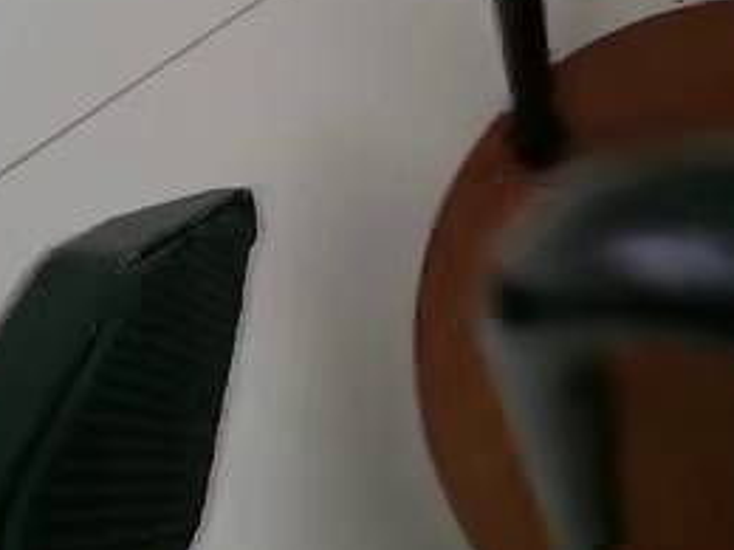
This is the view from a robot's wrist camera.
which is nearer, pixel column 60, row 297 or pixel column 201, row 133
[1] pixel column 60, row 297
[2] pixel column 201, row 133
[1] pixel column 60, row 297

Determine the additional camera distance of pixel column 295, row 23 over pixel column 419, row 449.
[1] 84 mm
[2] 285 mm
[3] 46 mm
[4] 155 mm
[3] 46 mm

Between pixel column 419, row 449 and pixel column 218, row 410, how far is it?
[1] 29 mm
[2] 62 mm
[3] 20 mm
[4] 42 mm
[2] 62 mm

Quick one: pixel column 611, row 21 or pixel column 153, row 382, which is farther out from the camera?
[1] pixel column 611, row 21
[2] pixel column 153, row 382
[1] pixel column 611, row 21

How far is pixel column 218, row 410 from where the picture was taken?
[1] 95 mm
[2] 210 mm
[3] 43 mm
[1] 95 mm

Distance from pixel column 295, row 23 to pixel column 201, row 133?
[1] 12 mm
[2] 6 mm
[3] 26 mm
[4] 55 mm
[3] 26 mm

